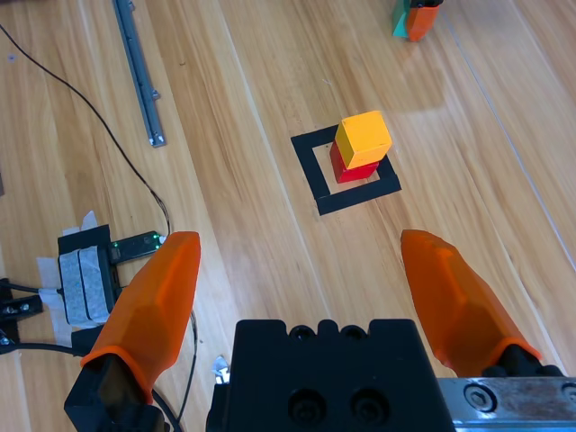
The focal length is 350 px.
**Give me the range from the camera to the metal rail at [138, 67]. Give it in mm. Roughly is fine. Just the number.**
422

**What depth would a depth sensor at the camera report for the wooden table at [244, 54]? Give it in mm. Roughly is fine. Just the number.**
447

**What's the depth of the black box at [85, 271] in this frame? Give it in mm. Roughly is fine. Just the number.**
357

